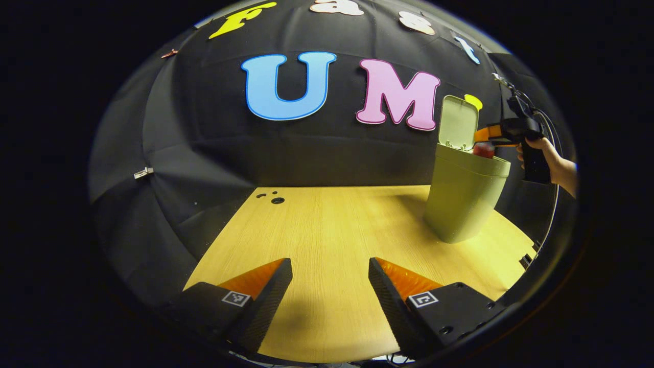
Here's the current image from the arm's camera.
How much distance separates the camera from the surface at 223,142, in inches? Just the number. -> 21.1
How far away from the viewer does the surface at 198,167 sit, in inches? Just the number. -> 21.3
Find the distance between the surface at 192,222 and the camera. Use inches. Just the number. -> 21.5
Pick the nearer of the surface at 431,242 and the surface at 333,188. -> surface at 431,242
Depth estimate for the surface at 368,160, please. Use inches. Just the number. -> 25.7
